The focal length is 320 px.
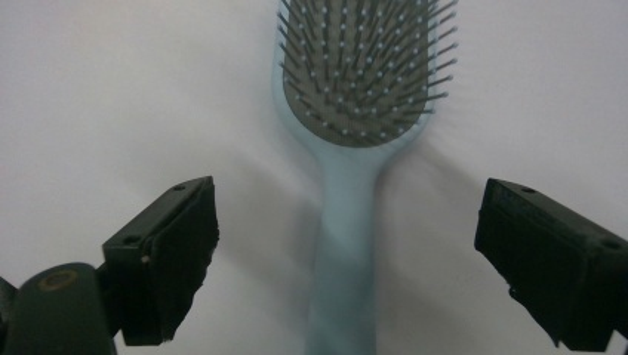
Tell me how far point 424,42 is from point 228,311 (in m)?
0.138

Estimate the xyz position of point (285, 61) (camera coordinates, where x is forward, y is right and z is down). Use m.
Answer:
(0.121, -0.010, -0.044)

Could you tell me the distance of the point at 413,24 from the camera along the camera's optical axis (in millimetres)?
124

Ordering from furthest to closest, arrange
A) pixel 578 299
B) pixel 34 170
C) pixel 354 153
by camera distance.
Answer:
pixel 34 170
pixel 354 153
pixel 578 299

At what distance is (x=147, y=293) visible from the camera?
6.0cm

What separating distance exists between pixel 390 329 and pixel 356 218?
0.061 meters

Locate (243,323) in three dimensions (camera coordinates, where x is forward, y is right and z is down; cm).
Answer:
(13.9, -3.0, 6.3)

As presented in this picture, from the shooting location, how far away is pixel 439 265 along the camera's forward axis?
0.482ft

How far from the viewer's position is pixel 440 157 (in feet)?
0.503

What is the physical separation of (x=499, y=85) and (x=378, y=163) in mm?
88

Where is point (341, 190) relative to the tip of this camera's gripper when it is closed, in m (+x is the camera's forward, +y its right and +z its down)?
(0.006, 0.002, -0.004)

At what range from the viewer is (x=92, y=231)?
0.141 metres

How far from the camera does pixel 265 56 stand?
0.156 metres

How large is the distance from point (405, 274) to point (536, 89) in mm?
114

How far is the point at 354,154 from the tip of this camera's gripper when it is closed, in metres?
0.020

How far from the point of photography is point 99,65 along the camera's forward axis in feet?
0.495

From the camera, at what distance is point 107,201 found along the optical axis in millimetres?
143

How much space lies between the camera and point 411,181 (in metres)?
0.151

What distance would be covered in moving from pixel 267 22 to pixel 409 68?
0.078 metres

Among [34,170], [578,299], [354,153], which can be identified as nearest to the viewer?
[578,299]

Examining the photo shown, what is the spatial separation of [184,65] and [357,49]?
0.085m

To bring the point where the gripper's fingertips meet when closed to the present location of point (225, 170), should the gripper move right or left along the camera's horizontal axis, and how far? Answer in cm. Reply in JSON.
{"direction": "left", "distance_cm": 4.9}

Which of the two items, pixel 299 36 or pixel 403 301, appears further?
pixel 403 301

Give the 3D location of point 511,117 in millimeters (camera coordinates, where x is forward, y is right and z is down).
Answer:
(158, 98, -30)

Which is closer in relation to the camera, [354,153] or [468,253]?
[354,153]

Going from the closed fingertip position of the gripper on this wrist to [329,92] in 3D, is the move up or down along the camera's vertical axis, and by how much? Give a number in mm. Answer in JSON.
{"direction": "up", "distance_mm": 40}
